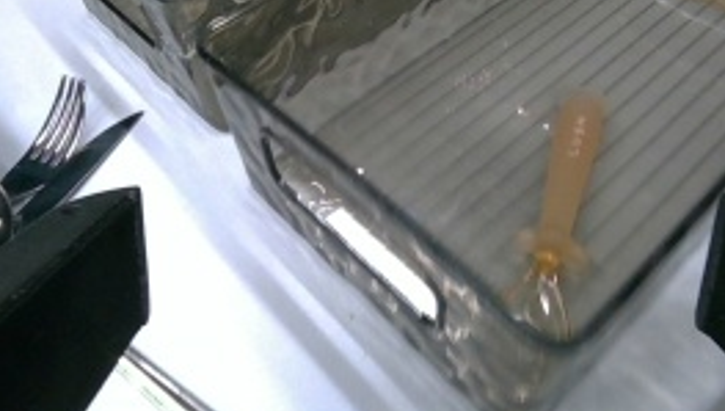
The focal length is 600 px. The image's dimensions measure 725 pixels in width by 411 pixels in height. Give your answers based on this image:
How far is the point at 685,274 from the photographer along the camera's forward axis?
21.8cm

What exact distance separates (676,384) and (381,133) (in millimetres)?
147

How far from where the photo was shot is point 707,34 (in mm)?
287

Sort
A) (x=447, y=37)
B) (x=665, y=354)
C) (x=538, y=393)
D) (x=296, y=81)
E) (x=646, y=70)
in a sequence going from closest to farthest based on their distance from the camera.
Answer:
1. (x=538, y=393)
2. (x=665, y=354)
3. (x=296, y=81)
4. (x=646, y=70)
5. (x=447, y=37)

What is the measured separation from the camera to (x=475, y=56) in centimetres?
29.2

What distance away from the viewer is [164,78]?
29.3cm

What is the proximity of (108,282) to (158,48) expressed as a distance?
0.710 ft

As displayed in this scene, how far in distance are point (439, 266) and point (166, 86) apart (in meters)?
0.21

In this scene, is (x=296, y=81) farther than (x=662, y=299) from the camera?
Yes

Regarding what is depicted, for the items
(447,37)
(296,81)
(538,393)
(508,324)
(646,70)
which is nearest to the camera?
(508,324)

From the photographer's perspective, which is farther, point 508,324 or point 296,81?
point 296,81

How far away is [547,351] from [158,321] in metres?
0.15

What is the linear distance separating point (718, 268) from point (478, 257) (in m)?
0.14

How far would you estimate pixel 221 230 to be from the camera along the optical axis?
0.810 ft

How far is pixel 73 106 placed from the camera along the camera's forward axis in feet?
0.93

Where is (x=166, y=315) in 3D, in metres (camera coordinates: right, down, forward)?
(-0.073, 0.041, 0.227)

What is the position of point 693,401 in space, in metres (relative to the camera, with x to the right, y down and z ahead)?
(0.105, 0.062, 0.194)

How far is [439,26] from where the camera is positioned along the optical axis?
0.958ft

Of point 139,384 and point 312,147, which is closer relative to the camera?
point 312,147

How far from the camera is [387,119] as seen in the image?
0.895 ft

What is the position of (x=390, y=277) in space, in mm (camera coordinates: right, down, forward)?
(8, 21, 184)

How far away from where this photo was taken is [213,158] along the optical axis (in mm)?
270

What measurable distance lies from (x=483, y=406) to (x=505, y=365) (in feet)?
0.13
